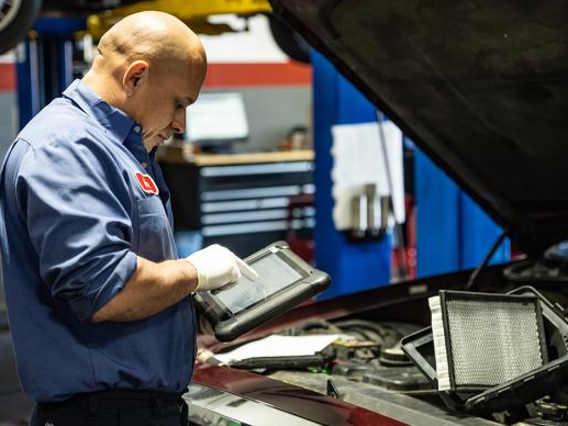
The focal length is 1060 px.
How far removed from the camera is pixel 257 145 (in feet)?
30.1

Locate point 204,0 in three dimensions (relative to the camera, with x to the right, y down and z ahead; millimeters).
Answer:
(-424, -1140, 5675)

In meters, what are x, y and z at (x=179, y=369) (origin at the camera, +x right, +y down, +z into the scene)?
(-0.17, 0.25, 1.69)

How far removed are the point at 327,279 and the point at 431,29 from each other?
757 millimetres

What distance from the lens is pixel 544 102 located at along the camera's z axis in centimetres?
245

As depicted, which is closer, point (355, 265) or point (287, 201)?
point (355, 265)

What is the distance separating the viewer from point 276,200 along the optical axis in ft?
27.1

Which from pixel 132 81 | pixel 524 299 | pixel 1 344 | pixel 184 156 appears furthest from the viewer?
pixel 184 156

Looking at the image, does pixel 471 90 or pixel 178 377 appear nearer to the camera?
pixel 178 377

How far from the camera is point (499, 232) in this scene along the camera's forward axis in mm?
5077

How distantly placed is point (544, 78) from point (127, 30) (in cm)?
106

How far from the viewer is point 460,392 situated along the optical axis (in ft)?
6.22

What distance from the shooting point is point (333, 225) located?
15.1 feet

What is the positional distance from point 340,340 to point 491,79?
0.69 m

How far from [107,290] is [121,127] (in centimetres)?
29

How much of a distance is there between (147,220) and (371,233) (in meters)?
3.08

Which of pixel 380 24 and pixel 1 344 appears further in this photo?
pixel 1 344

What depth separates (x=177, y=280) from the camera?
1.60m

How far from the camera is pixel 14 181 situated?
161 centimetres

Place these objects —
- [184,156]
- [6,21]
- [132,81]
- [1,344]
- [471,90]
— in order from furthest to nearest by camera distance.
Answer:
1. [184,156]
2. [1,344]
3. [6,21]
4. [471,90]
5. [132,81]

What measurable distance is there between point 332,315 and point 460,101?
2.07 feet

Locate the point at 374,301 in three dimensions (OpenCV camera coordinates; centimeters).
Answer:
(24, 24, 282)

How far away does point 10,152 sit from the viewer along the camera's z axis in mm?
1637
